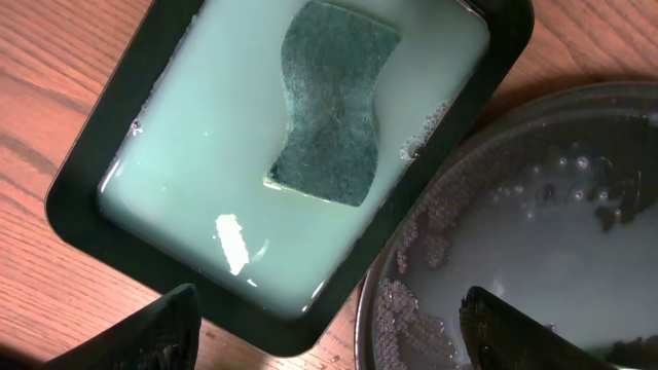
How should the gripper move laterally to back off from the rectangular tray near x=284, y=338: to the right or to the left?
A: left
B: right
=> B
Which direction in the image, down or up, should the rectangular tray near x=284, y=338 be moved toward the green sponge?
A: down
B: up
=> B
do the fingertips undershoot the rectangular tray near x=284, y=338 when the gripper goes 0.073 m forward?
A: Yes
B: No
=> A
